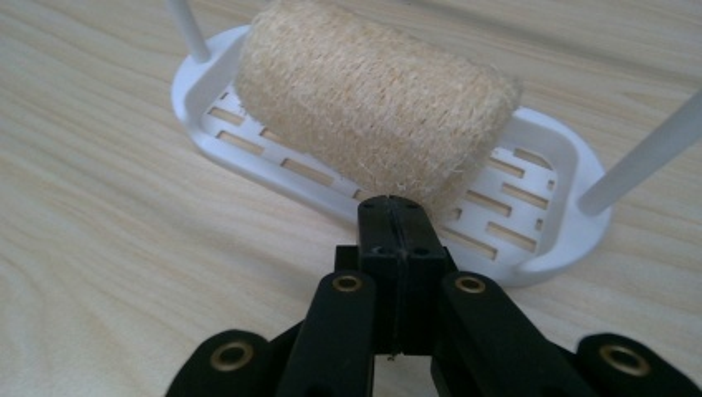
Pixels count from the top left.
Operator: What's the camera's distance to the point at column 269, row 45?
A. 56.1 centimeters B. 32.3 centimeters C. 18.6 centimeters D. 10.7 centimeters
Robot: D
Operator: What's the camera's distance to the loofah roll at column 376, row 106?
A. 9.8 centimeters B. 19.4 centimeters C. 38.2 centimeters D. 75.3 centimeters
Robot: A
Operator: What's the camera's distance to the point at column 98, row 141?
A. 34.9 centimeters B. 22.9 centimeters C. 15.1 centimeters
Robot: C
Operator: What's the camera's distance to the point at column 88, row 247?
A. 4.4 centimeters B. 2.6 centimeters C. 12.9 centimeters D. 7.6 centimeters
Robot: C
